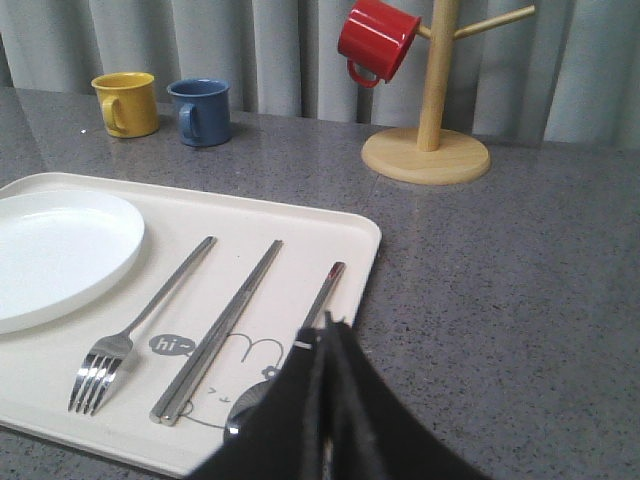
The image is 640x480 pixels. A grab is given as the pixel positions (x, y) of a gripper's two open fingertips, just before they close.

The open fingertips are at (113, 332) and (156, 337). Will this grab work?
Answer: Yes

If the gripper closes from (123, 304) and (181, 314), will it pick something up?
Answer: Yes

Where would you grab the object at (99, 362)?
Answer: [[136, 303], [172, 311]]

